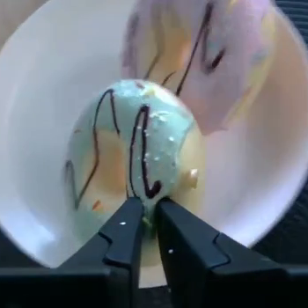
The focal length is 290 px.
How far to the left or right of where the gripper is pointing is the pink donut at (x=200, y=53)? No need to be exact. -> Right 24 millimetres.
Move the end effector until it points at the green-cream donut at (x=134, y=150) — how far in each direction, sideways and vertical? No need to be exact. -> Left 7 millimetres and up 20 millimetres.
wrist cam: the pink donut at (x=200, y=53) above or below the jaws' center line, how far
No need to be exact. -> Up 55 millimetres.
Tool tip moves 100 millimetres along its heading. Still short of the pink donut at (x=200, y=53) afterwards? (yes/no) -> No.
